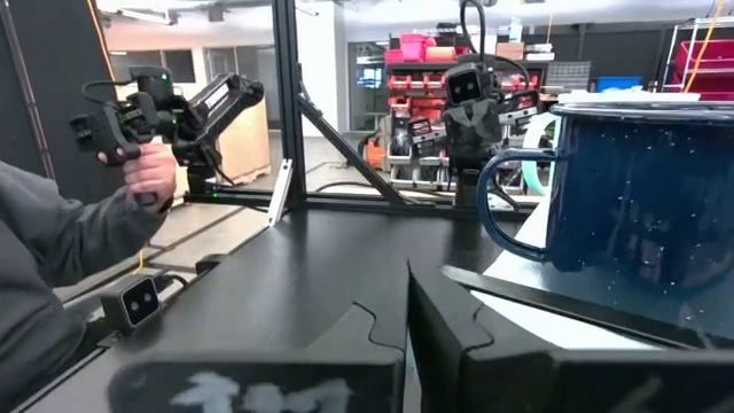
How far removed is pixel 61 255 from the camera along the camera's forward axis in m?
0.584

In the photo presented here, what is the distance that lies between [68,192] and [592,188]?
2.586 metres

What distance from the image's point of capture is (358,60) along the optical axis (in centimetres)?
458.3

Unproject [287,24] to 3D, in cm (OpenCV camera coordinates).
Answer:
(-15.2, -34.8, 69.8)

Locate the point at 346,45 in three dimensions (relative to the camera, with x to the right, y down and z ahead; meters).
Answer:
(-0.253, -2.006, 4.551)

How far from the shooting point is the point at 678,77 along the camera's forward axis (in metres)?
3.327

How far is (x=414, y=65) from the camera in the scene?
7.476 feet

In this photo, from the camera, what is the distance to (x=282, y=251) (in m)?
0.583

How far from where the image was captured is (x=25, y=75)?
1763 mm

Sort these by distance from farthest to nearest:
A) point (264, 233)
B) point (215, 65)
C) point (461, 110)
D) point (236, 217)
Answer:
point (215, 65), point (236, 217), point (264, 233), point (461, 110)

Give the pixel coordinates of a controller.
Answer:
(140, 118)

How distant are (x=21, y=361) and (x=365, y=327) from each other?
0.647m

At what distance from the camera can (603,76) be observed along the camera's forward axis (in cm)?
348.9

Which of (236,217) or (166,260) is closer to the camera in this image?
(166,260)

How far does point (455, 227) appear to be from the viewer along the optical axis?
2.207 feet

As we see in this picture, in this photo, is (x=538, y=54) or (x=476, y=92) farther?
(x=538, y=54)

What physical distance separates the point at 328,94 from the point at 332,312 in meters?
4.581

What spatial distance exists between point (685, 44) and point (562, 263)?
4.427 m
